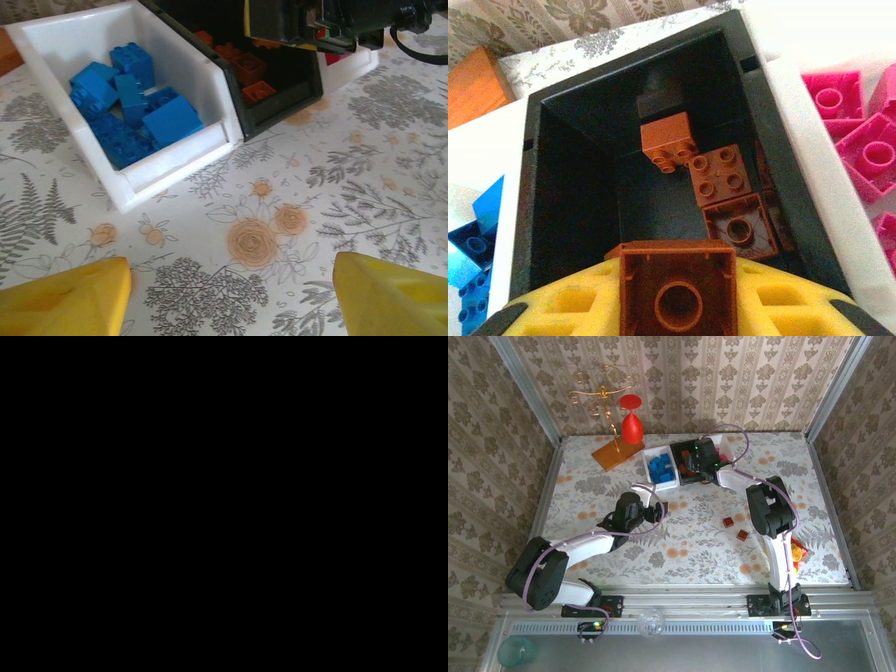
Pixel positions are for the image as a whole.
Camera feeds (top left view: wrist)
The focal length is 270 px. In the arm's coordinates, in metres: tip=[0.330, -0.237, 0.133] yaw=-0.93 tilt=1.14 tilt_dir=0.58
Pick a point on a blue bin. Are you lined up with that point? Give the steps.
Blue bin: at (175, 175)
Spot straight below the gripper: (209, 327)
Error right in the image ≈ -0.032 m
Error up in the image ≈ 0.098 m
Image right, in the arm's axes = (cos(yaw), sin(yaw)) = (cos(-0.93), sin(-0.93)) = (0.598, -0.802)
Image up, in the arm's axes = (-sin(yaw), cos(yaw)) = (0.802, 0.598)
Move = error right × image right + error up × image up = -0.032 × (0.598, -0.802) + 0.098 × (0.802, 0.598) = (0.059, 0.084) m
Target = tip + move = (0.330, -0.237) + (0.059, 0.084) = (0.389, -0.153) m
Length of the move = √(0.059² + 0.084²) = 0.103 m
Lined up (within 0.02 m)? 0.103 ≥ 0.02, so no
